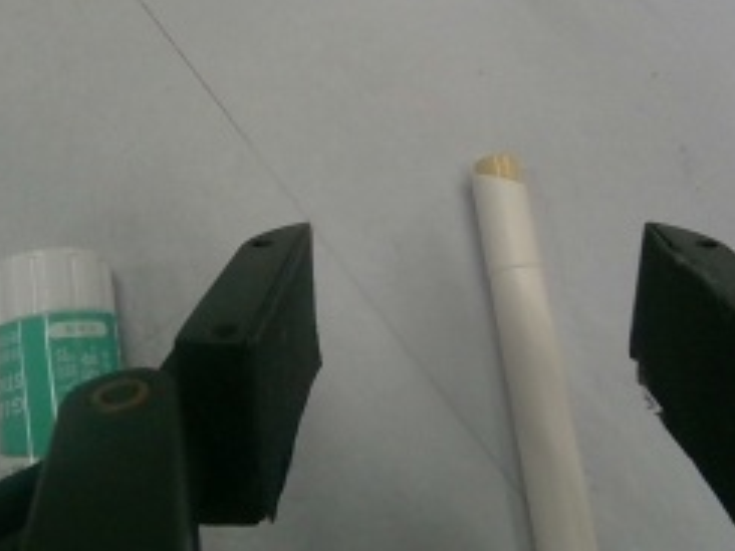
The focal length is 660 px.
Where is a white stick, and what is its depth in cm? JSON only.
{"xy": [567, 549], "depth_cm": 13.4}
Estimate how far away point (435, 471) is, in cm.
14.8
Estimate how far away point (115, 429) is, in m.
0.06
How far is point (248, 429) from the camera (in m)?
0.07
